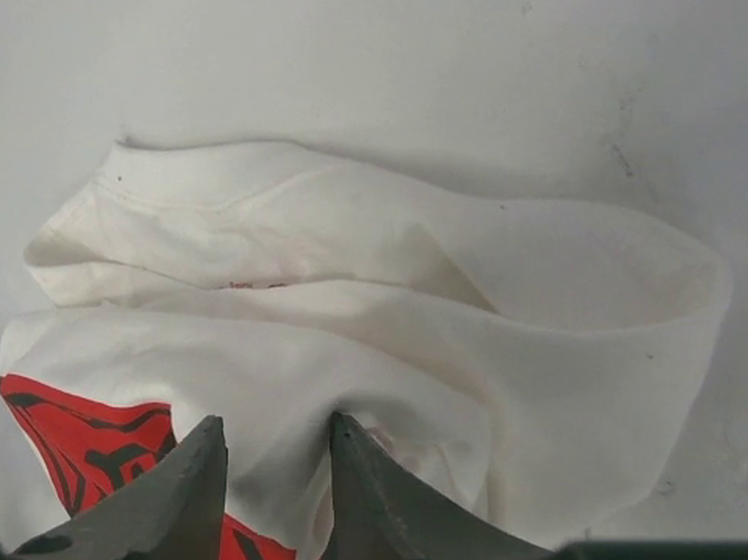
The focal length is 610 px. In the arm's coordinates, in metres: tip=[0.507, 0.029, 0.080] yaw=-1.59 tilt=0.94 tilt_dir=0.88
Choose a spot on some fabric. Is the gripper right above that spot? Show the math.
Fabric: pixel (311, 331)
Spot straight below the gripper: (278, 427)
Gap right in the image ≈ -0.014 m, ignoring height (the point only appears right of the landing spot because of the viewpoint)
Gap up in the image ≈ 0.016 m
Image right, in the arm's axes = (cos(yaw), sin(yaw)) = (cos(-1.59), sin(-1.59)) = (-0.019, -1.000)
Image up, in the arm's axes = (-sin(yaw), cos(yaw)) = (1.000, -0.019)
Move = gap right × image right + gap up × image up = -0.014 × (-0.019, -1.000) + 0.016 × (1.000, -0.019) = (0.016, 0.014) m
Target = tip + move = (0.507, 0.029) + (0.016, 0.014) = (0.523, 0.043) m
Distance to move = √(0.016² + 0.014²) = 0.021 m
Lined up (within 0.02 m)? 0.021 ≥ 0.02, so no
